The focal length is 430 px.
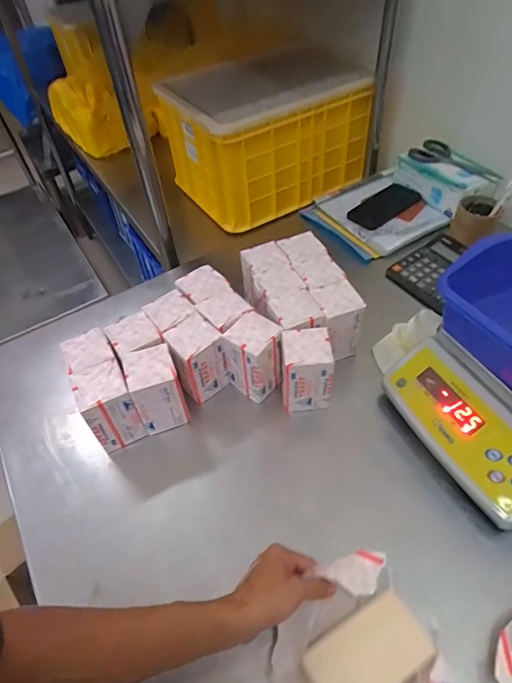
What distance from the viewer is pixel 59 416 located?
0.698 metres

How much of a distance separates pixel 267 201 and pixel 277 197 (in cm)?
3.0

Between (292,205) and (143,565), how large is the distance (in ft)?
3.028

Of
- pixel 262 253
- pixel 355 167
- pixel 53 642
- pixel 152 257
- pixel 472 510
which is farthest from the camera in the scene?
pixel 152 257

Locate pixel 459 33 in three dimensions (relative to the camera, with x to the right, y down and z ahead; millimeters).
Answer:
(465, -703, 987)

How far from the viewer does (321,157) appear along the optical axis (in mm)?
1116

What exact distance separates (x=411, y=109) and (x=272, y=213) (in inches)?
17.12

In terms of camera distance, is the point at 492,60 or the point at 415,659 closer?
the point at 415,659

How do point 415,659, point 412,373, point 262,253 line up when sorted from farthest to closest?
point 262,253 > point 412,373 > point 415,659

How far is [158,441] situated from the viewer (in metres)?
0.659

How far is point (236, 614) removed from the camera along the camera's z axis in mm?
409

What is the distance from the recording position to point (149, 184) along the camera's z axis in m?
0.902

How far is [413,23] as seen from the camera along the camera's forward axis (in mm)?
972

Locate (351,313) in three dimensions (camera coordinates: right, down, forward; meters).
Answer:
(0.143, -0.043, 0.649)

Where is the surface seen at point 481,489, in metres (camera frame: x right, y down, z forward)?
(0.278, 0.182, 0.533)

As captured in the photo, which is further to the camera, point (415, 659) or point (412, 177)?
point (412, 177)

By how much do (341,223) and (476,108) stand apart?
504mm

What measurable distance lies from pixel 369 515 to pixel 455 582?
11.7 centimetres

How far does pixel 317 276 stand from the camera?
69.4cm

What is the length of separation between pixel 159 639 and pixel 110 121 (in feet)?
5.168

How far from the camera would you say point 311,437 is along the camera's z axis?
0.632 metres

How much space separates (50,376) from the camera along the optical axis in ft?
2.385

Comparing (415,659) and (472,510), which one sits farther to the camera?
(472,510)
